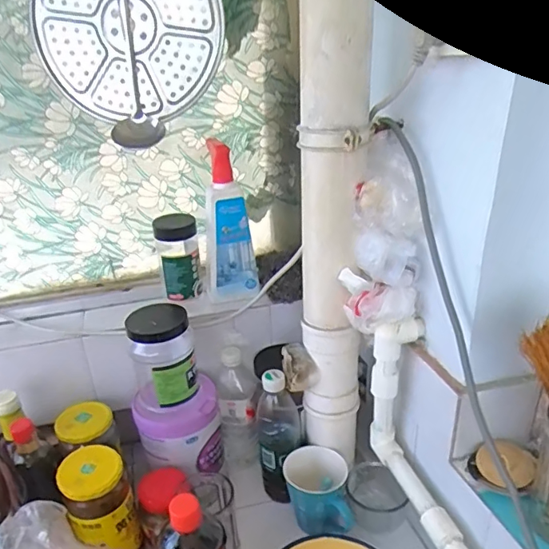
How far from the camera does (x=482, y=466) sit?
579 millimetres

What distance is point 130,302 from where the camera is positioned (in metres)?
0.82

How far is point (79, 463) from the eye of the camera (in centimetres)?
64.1

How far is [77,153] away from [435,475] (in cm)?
66.7

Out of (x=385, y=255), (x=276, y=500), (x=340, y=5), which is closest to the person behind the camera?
(x=340, y=5)

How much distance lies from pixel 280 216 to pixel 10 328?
47.3 centimetres

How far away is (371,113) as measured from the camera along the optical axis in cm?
59.9

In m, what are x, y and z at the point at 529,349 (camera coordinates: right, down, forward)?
(0.213, 0.064, 0.441)

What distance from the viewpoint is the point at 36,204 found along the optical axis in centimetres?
76.1

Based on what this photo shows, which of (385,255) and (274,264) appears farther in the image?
(274,264)

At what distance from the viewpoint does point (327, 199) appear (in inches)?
23.77

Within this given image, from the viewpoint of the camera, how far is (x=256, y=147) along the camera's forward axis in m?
0.82

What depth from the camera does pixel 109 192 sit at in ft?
2.57

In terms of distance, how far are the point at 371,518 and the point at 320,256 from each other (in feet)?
1.28

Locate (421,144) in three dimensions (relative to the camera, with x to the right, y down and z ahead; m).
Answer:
(0.164, -0.145, 0.605)

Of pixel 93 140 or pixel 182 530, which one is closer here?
pixel 182 530

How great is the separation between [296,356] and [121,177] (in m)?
0.38

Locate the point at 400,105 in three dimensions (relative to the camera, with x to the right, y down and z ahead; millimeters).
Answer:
(144, -193, 623)

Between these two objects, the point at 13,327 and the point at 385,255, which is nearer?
the point at 385,255

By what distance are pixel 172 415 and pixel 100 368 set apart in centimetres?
16.1

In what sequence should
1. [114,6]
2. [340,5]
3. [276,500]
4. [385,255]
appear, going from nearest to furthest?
[340,5] → [385,255] → [114,6] → [276,500]

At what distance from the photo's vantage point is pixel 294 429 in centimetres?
75.4

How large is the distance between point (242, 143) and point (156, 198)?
0.16 meters
